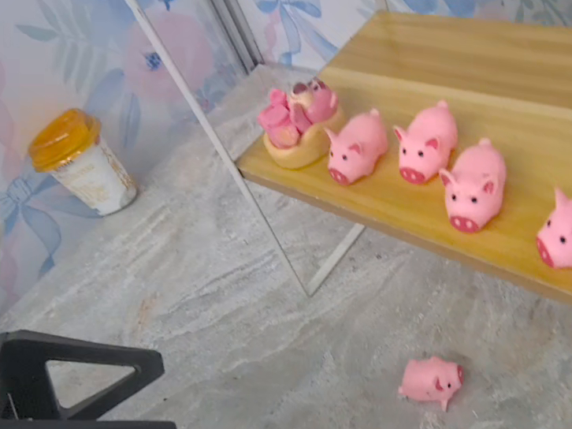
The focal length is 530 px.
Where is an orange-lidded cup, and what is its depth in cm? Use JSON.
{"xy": [69, 151], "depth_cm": 64.3}
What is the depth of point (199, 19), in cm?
80.8
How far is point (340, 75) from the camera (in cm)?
43.3
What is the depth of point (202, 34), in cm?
81.8
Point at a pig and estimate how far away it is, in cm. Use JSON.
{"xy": [473, 183], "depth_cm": 28.3}
